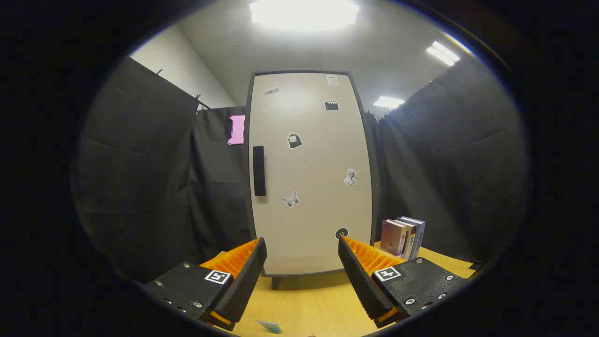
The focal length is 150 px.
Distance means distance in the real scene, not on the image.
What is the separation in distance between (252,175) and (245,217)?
2.347 ft

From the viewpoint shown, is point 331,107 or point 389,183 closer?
point 331,107

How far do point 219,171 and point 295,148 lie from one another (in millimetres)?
858

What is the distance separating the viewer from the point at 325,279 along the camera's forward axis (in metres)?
0.43

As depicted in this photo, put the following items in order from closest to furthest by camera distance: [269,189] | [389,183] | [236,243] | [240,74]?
[269,189], [236,243], [389,183], [240,74]

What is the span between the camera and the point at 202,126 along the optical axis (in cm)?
107.6

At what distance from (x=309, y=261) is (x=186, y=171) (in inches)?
42.54

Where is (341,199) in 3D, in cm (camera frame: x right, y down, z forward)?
(9.7, 7.2, 37.4)

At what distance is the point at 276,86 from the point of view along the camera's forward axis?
14.55 inches

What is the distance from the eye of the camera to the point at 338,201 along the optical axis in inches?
14.67

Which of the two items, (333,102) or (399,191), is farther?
(399,191)

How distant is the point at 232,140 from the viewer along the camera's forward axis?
1107 mm

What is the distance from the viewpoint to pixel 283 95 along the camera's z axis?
37.2 cm

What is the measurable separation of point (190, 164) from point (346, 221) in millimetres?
1151

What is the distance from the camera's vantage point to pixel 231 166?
1.03 m

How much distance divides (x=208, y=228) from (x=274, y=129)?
3.249 feet

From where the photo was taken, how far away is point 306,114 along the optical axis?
37.5 cm

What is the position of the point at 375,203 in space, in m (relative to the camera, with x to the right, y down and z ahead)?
(0.197, 0.092, 0.381)

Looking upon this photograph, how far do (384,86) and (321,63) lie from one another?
140.7cm

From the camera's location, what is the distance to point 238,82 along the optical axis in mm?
1985

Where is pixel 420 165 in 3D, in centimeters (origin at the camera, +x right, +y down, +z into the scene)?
(89.6, -7.7, 92.9)

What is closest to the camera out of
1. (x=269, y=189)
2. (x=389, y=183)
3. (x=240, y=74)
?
(x=269, y=189)

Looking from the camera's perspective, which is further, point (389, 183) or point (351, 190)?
point (389, 183)
